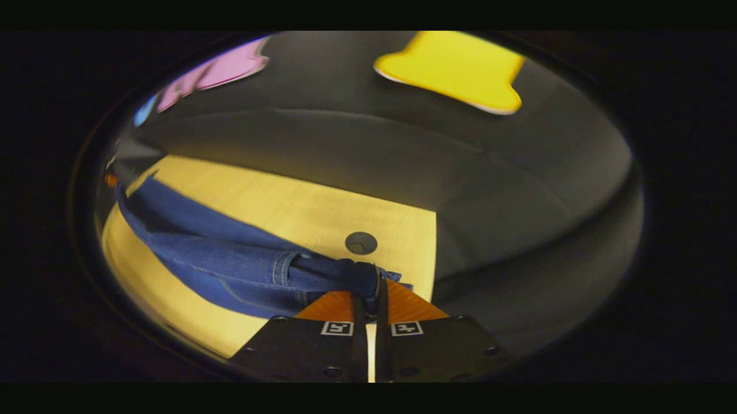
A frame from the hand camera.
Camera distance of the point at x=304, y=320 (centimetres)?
7.0 centimetres
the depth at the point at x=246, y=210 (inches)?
9.1 inches
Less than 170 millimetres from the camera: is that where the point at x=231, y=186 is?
no
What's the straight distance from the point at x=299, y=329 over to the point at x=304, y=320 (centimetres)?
0.9 centimetres
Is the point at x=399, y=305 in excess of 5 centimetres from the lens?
yes
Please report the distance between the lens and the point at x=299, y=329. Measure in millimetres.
62 millimetres
